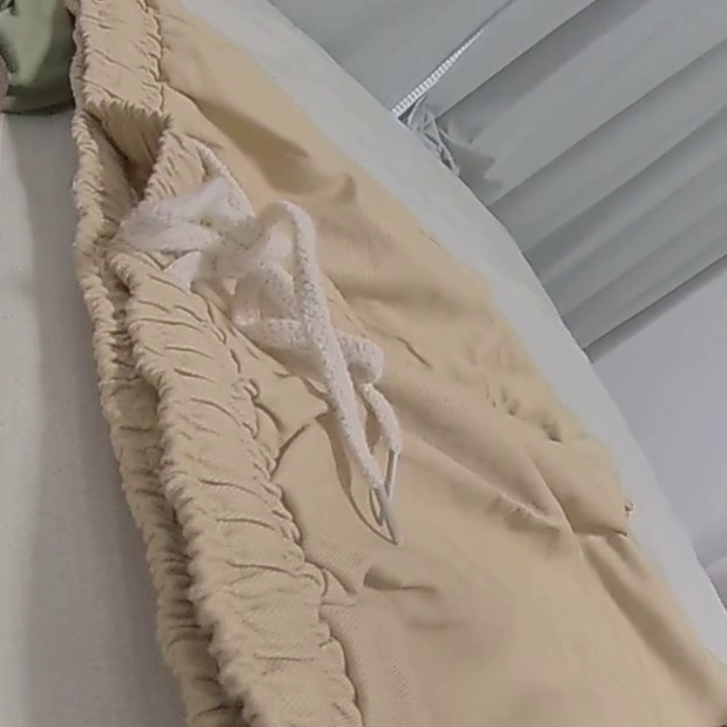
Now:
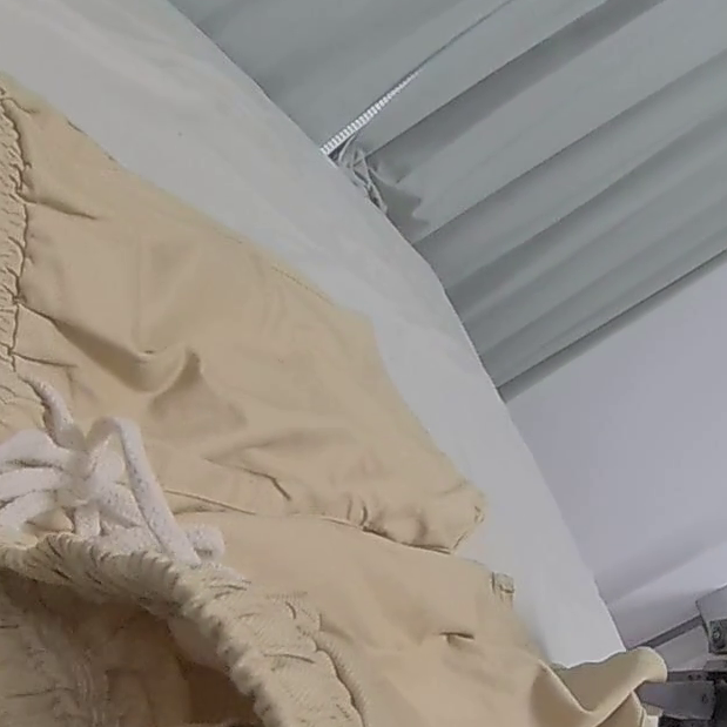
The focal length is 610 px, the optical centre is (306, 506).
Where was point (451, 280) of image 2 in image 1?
[527, 242]
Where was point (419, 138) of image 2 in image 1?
[488, 96]
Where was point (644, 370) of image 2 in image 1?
[725, 329]
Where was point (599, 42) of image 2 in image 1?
out of view
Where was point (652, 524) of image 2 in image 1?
out of view
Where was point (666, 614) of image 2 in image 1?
out of view
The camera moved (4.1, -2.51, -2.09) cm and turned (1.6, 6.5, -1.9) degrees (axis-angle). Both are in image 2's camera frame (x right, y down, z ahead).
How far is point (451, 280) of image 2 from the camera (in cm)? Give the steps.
Same point in image 1: (527, 242)
Lens distortion: too large to triangulate
Depth by eye ≈ 177.7 cm
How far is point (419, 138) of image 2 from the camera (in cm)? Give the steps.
Same point in image 1: (488, 96)
Lens distortion: too large to triangulate
Depth by eye ≈ 131.3 cm
